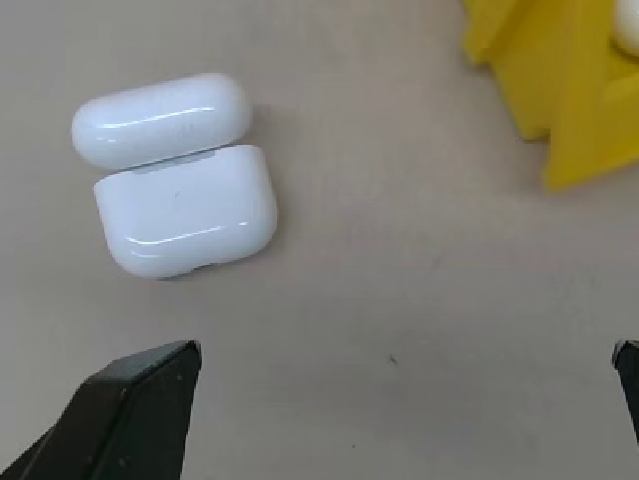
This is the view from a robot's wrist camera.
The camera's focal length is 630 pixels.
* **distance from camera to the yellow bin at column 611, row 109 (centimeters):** 17
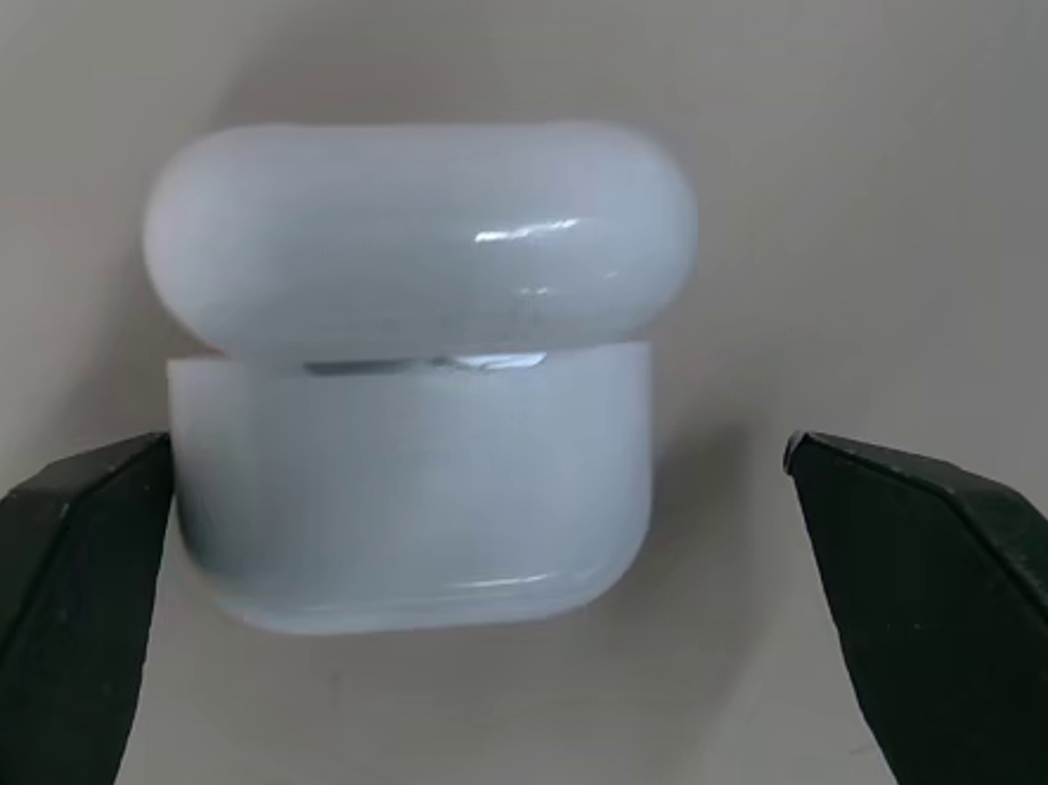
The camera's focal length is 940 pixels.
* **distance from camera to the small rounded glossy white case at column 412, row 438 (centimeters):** 8
